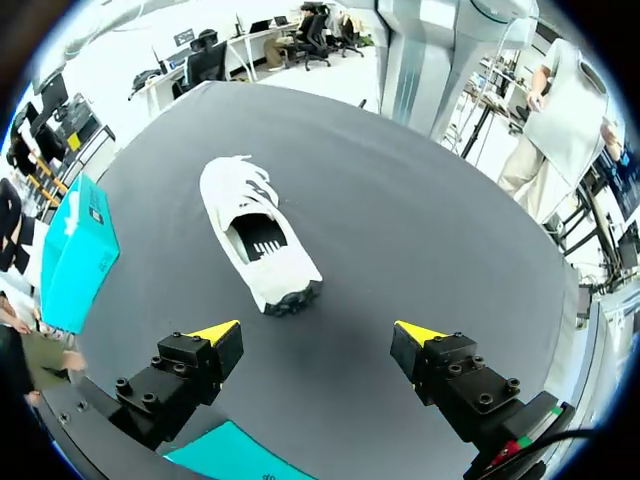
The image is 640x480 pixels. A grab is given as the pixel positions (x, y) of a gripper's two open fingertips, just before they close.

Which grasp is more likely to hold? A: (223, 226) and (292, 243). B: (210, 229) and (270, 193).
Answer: B

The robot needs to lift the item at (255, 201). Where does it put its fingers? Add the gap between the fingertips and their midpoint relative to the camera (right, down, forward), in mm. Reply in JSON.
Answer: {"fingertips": [[211, 232], [276, 199]], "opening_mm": 90, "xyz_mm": [-90, -35, 242]}

